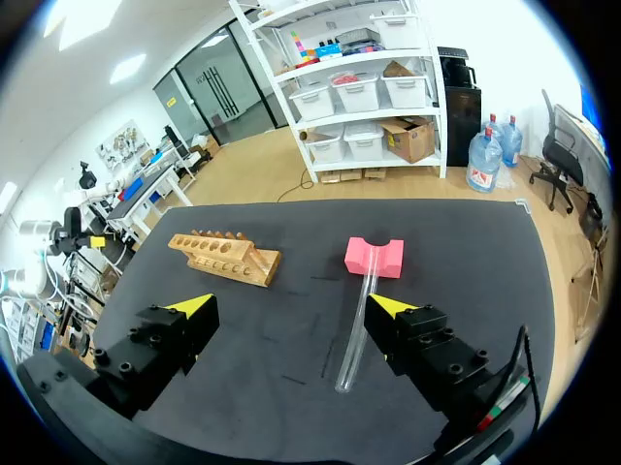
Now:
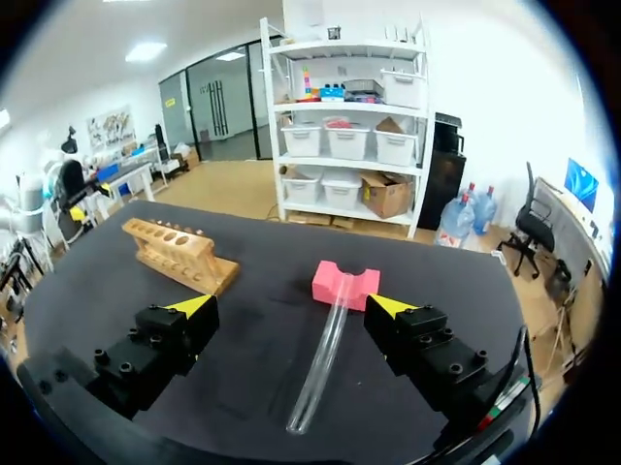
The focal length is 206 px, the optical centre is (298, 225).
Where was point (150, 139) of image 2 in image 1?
[164, 142]
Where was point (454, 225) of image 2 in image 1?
[483, 161]
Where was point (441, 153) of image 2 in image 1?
[454, 88]
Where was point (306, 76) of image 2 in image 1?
[296, 40]
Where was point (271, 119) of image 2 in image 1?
[276, 90]
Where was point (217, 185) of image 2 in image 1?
[244, 164]
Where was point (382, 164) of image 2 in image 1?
[399, 109]
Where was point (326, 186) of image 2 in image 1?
[349, 141]
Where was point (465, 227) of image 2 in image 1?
[494, 162]
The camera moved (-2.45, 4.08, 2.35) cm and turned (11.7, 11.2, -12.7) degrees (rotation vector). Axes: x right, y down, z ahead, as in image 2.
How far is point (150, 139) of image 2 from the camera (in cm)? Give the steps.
Same point in image 1: (164, 142)
Lens distortion: too large to triangulate
Depth by eye: about 341.4 cm
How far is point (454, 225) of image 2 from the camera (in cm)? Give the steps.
Same point in image 1: (483, 161)
Lens distortion: too large to triangulate
Depth by eye: about 114.9 cm
